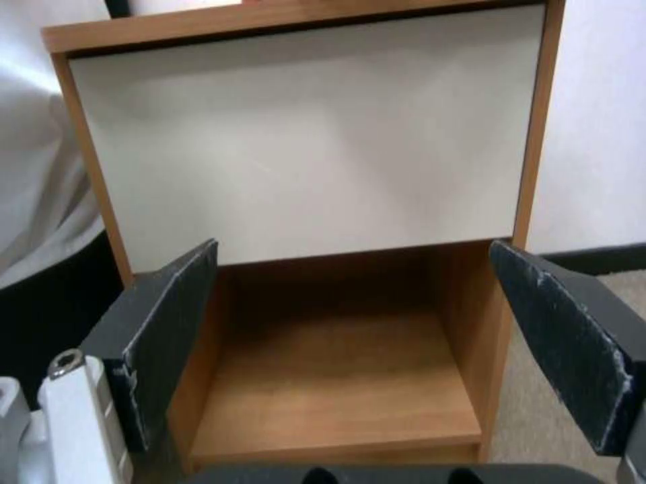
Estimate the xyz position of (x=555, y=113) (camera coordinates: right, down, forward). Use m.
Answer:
(0.412, -0.171, 0.576)

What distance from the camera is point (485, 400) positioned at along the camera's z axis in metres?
0.380

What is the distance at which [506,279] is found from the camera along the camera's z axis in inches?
4.38

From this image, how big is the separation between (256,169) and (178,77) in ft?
0.254

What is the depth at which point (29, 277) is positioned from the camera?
273 millimetres

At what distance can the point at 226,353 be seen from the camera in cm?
52.9

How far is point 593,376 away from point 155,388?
0.347ft

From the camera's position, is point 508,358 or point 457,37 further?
point 508,358

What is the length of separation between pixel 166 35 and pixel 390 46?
0.519ft

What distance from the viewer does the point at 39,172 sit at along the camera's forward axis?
291mm

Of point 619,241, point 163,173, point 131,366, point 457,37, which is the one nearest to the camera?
point 131,366

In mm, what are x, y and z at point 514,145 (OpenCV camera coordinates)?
(155, -58, 264)

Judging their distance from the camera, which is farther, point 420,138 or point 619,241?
point 619,241

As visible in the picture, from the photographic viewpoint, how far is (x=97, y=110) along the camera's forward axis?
255mm

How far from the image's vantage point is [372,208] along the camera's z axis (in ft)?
0.937

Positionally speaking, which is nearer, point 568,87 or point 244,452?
point 244,452

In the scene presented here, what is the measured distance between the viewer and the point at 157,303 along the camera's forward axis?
3.33 inches

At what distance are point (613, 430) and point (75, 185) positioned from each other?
0.415 metres

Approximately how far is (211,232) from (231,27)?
5.21 inches

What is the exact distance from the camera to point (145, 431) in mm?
78

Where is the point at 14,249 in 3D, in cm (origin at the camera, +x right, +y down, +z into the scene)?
(-25.2, 0.5, 26.2)

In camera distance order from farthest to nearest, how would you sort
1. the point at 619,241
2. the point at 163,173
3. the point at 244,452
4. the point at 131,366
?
1. the point at 619,241
2. the point at 244,452
3. the point at 163,173
4. the point at 131,366

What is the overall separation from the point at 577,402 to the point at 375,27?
21.2cm
